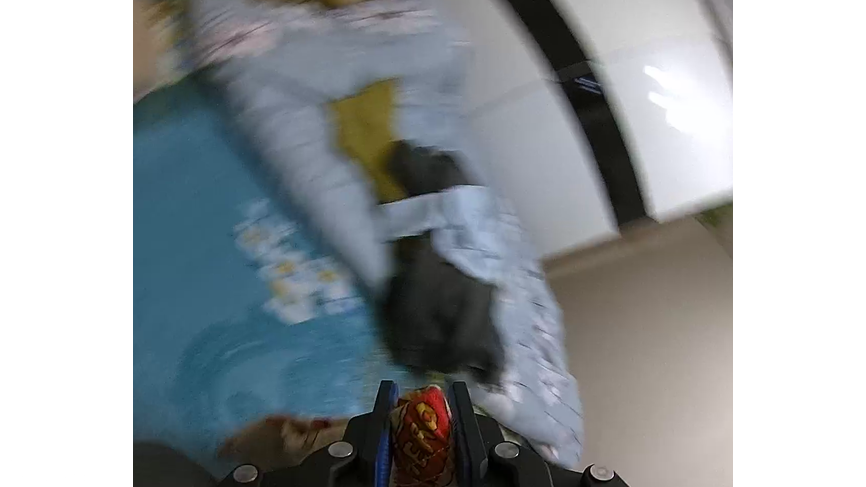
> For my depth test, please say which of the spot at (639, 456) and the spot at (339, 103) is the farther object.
spot at (639, 456)
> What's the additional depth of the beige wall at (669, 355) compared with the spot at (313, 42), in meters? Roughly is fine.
1.4
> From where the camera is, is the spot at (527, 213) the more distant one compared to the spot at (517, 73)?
yep
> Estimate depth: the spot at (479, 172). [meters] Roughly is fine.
1.8
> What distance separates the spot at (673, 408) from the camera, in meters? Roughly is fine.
1.7
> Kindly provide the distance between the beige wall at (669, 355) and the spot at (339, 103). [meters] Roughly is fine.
2.9
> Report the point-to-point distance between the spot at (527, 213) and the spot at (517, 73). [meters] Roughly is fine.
0.8
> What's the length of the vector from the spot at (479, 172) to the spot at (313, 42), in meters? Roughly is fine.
1.3
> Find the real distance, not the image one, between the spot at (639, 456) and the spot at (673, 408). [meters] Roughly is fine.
0.5
